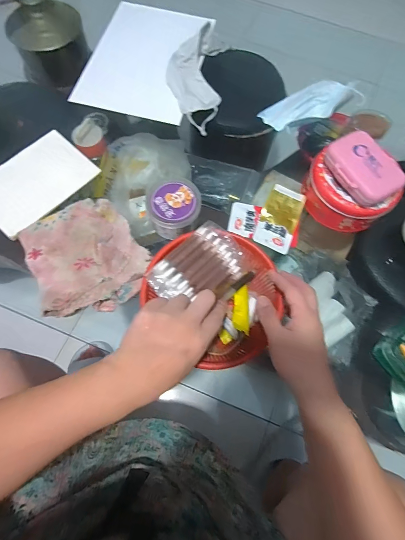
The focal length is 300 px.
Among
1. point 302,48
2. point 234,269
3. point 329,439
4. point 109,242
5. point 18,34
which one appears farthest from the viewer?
point 302,48

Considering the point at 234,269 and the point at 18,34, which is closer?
the point at 234,269

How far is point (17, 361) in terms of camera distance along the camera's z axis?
37.0 cm

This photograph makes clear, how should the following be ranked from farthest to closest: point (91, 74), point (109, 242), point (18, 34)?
point (18, 34) > point (91, 74) > point (109, 242)

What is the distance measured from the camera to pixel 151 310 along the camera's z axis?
29.3 centimetres

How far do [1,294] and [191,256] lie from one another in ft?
3.812

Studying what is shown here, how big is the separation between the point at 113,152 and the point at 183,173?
0.453 ft

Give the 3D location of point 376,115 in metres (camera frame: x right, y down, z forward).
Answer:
(0.266, -0.237, 0.462)

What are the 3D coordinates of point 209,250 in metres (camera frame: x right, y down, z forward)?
(0.009, -0.023, 0.355)

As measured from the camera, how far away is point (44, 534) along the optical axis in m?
0.338

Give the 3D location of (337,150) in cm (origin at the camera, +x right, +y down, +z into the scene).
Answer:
(19.0, -16.8, 42.2)

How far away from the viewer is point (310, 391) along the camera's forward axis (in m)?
0.295

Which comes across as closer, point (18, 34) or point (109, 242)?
point (109, 242)

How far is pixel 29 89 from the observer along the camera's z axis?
0.739m

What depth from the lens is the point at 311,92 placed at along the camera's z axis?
56.2 centimetres

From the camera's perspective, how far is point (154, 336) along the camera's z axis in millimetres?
285

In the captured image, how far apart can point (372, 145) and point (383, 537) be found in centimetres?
44.9

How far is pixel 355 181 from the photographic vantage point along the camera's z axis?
1.338 ft

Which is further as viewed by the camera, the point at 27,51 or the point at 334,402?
the point at 27,51

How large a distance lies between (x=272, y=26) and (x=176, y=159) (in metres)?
1.244

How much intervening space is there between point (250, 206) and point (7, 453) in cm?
42.4

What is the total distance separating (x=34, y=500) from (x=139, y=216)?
0.437 m

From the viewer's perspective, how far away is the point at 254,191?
27.08 inches
